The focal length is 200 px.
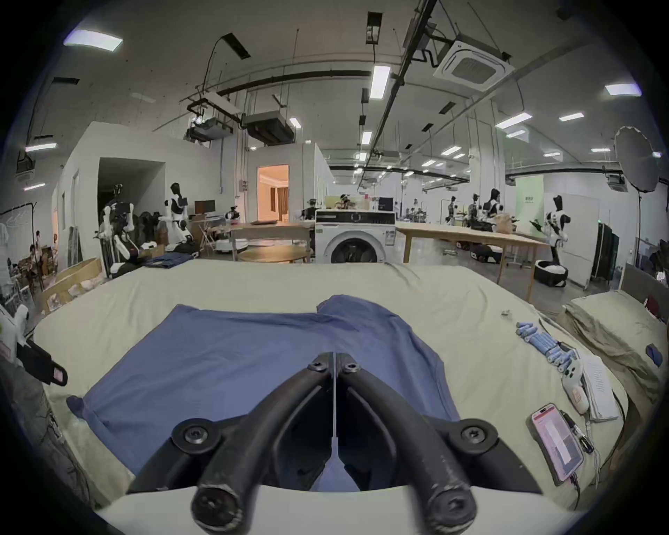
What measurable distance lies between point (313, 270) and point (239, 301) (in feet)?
1.36

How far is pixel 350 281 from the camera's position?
77.3cm

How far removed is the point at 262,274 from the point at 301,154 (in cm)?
615.5

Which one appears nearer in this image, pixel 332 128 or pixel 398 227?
pixel 398 227

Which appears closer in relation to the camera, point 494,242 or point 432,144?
point 494,242

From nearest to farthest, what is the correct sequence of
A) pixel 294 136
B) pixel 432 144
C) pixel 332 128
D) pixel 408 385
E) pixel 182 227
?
pixel 408 385
pixel 182 227
pixel 294 136
pixel 432 144
pixel 332 128

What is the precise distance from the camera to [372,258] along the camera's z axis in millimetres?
1507

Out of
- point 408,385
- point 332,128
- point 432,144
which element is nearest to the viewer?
point 408,385

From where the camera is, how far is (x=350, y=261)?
1517 millimetres

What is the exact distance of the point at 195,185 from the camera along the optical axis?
446.4 cm

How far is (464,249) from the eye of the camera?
447.0 cm

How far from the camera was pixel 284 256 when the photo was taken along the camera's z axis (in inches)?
70.19

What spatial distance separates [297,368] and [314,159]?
667.4 centimetres

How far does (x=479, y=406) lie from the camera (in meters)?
0.21

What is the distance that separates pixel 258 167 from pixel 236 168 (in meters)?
0.81

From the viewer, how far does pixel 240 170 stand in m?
5.48

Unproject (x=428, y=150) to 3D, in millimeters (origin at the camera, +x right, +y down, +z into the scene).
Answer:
(4197, -5235, 7207)

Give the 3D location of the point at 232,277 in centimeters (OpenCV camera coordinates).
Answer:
(-45.2, 4.4, 80.3)

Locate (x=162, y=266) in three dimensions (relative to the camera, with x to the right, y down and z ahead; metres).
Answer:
(-0.988, -0.005, 0.857)

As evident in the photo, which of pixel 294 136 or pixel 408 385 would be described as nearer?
pixel 408 385

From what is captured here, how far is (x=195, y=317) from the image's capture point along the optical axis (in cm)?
43.5

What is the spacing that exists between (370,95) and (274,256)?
4053 millimetres

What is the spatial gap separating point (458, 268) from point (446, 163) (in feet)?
27.92
